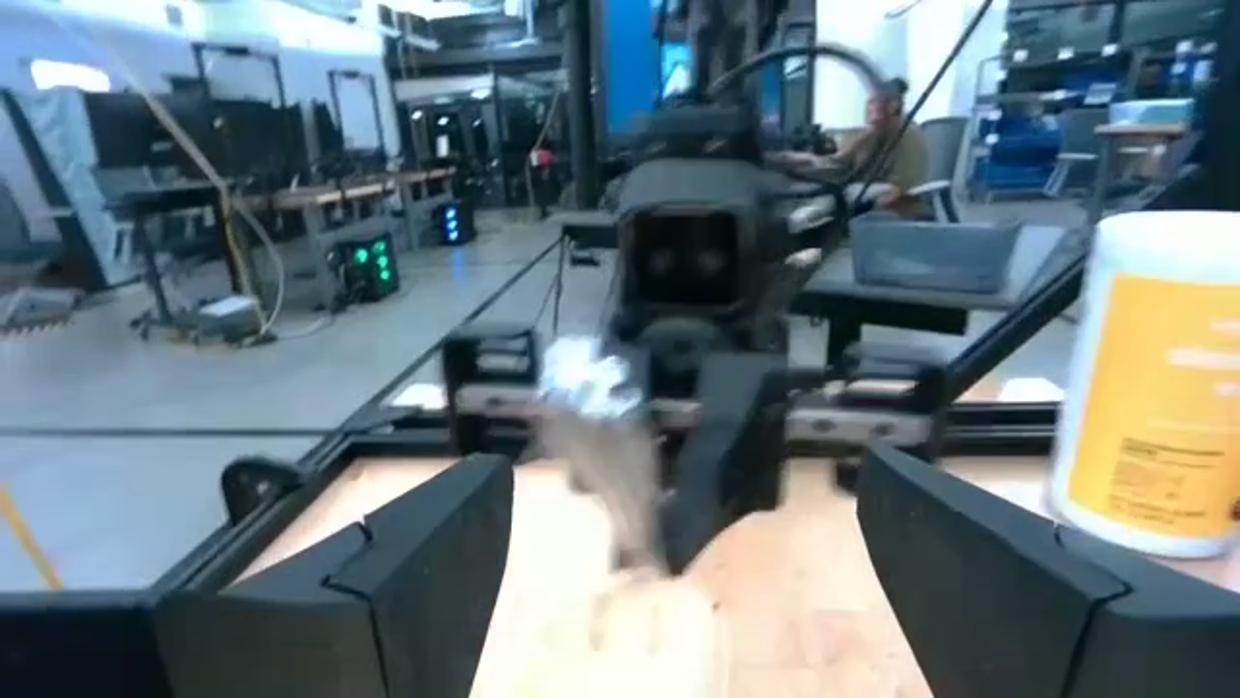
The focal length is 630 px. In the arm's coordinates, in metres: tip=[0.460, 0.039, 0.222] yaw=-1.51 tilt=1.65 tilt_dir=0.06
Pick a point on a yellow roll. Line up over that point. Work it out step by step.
Yellow roll: at (1163, 390)
Going straight down, the gripper lands: below the picture
Gap right in the picture ≈ 0.310 m
Gap up in the picture ≈ 0.260 m
Picture right, in the arm's axes = (cos(yaw), sin(yaw)) = (cos(-1.51), sin(-1.51)) = (0.061, -0.998)
Picture up, in the arm's axes = (-sin(yaw), cos(yaw)) = (0.998, 0.061)
Move = gap right · picture right + gap up · picture up = 0.310 · (0.061, -0.998) + 0.260 · (0.998, 0.061) = (0.278, -0.294) m
Target = tip + move = (0.460, 0.039) + (0.278, -0.294) = (0.738, -0.255) m
Length of the move = √(0.278² + (-0.294)²) = 0.405 m
Lined up already (within 0.02 m)? 0.405 ≥ 0.02, so no
